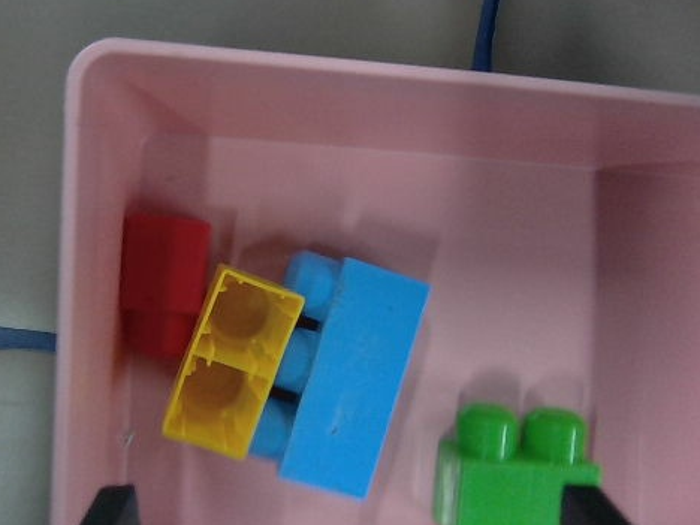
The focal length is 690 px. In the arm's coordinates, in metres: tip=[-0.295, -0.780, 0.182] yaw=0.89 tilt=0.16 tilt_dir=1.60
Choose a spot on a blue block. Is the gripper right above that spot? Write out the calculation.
Blue block: pixel (371, 307)
Where the gripper would land: (292, 380)
Offset right in the image ≈ 0.034 m
Offset up in the image ≈ 0.031 m
Image right, in the arm's axes = (cos(yaw), sin(yaw)) = (cos(0.89), sin(0.89)) = (0.629, 0.777)
Image up, in the arm's axes = (-sin(yaw), cos(yaw)) = (-0.777, 0.629)
Move = offset right * image right + offset up * image up = 0.034 * (0.629, 0.777) + 0.031 * (-0.777, 0.629) = (-0.003, 0.046) m
New position = tip + move = (-0.295, -0.780) + (-0.003, 0.046) = (-0.298, -0.734) m
Distance to move = sqrt((-0.003)^2 + 0.046^2) = 0.046 m
Lined up (within 0.02 m)? 0.046 >= 0.02, so no
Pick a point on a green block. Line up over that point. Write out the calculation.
Green block: pixel (500, 479)
Where the gripper would land: (292, 380)
Offset right in the image ≈ 0.096 m
Offset up in the image ≈ -0.050 m
Image right, in the arm's axes = (cos(yaw), sin(yaw)) = (cos(0.89), sin(0.89)) = (0.629, 0.777)
Image up, in the arm's axes = (-sin(yaw), cos(yaw)) = (-0.777, 0.629)
Move = offset right * image right + offset up * image up = 0.096 * (0.629, 0.777) + (-0.050) * (-0.777, 0.629) = (0.099, 0.043) m
New position = tip + move = (-0.295, -0.780) + (0.099, 0.043) = (-0.196, -0.737) m
Distance to move = sqrt(0.099^2 + 0.043^2) = 0.108 m
Already lined up (within 0.02 m)? 0.108 >= 0.02, so no
